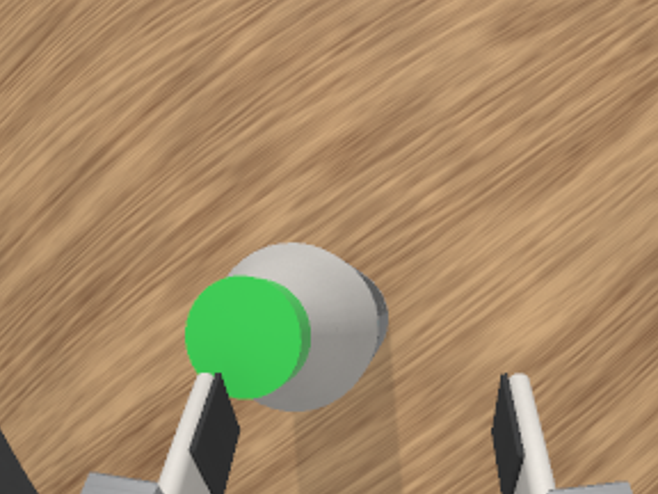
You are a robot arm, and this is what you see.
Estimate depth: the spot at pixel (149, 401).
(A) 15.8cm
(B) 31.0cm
(B)
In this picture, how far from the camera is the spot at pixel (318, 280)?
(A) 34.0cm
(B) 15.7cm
(B)
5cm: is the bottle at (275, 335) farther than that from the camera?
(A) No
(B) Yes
(B)
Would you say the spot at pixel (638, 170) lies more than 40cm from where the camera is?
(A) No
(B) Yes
(A)
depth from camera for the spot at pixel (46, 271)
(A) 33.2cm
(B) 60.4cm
(A)
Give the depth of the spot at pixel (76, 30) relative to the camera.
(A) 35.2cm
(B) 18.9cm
(A)
